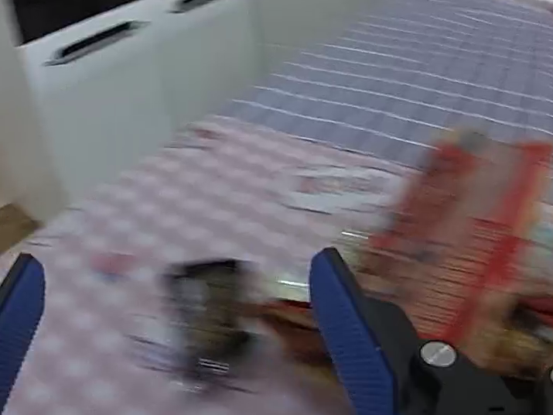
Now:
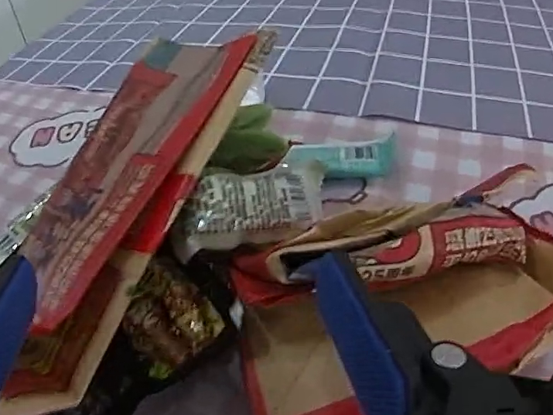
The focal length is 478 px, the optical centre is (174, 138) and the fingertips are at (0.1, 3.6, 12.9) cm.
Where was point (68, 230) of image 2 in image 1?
[409, 270]
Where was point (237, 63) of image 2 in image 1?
[536, 161]
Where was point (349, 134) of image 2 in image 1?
out of view
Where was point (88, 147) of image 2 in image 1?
[411, 206]
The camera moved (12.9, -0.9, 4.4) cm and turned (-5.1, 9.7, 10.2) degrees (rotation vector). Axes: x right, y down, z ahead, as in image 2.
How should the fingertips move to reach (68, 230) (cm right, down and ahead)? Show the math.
Same point in image 1: (409, 270)
Lens distortion: too large to triangulate
Depth by eye ≈ 17.5 cm
Right of the camera ≈ -4.0 cm
Down from the camera ≈ 3.5 cm
Offset = (right, down, depth) - fingertips = (-4.0, 3.5, 17.5) - (0.1, 3.6, 12.9) = (-4.1, -0.1, 4.6) cm
Would the fingertips close on that exact spot? no
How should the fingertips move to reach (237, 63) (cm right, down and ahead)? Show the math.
Same point in image 1: (536, 161)
Lens distortion: too large to triangulate
Depth by eye ≈ 17.9 cm
Right of the camera = (x - centre x) * depth / focal length = (237 - 174) * 17.9 / 478 = 2.4 cm
Down from the camera = (y - centre y) * depth / focal length = (63 - 138) * 17.9 / 478 = -2.8 cm
Offset = (right, down, depth) - fingertips = (2.4, -2.8, 17.9) - (0.1, 3.6, 12.9) = (2.3, -6.4, 5.0) cm
Would the fingertips close on that exact spot? no
